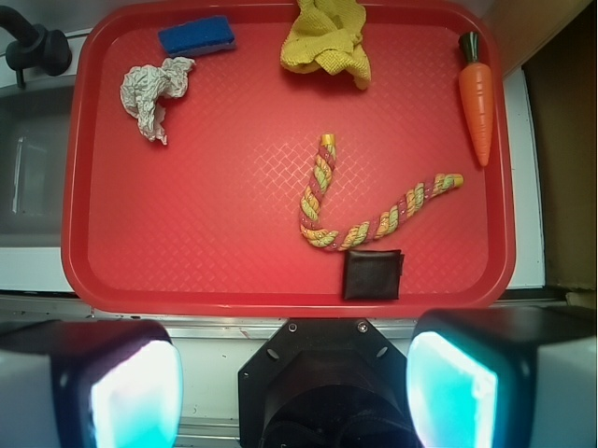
point (363,83) → point (409,48) length (millimetres) = 74
point (49,163) → the red tray at (279,281) length (millimetres) = 283
camera range to the red tray at (279,281) (millimetres) = 291
depth reading for point (68,89) (millimetres) = 326
point (409,48) distance from lens (millimetres) = 305
point (49,163) observed depth (millimetres) = 321
